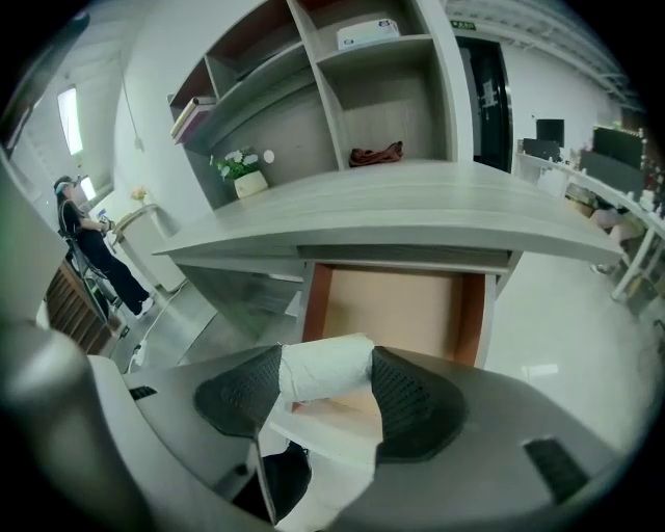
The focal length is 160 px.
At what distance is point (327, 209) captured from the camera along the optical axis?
0.357 ft

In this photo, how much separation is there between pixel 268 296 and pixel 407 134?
2.534 ft

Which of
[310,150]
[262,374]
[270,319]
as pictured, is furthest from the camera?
[270,319]

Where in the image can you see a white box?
[364, 32]

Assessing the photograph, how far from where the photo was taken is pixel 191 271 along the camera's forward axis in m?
0.498

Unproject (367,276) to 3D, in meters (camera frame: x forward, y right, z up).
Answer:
(0.188, 0.044, -0.011)

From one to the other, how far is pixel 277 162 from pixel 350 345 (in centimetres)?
59.6

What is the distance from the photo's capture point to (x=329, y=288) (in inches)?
8.06

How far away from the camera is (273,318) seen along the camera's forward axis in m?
0.905

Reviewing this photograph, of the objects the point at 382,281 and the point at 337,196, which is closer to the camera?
the point at 337,196

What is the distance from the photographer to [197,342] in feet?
1.901

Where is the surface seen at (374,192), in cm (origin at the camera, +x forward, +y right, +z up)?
(11.8, 3.5, 6.1)

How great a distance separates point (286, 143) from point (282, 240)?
51.1 cm

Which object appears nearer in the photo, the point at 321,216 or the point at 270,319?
the point at 321,216

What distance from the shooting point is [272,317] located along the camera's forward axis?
35.26 inches

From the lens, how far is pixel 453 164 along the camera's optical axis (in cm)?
19.3

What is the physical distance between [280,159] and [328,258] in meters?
0.513

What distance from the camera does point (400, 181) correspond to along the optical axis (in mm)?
136
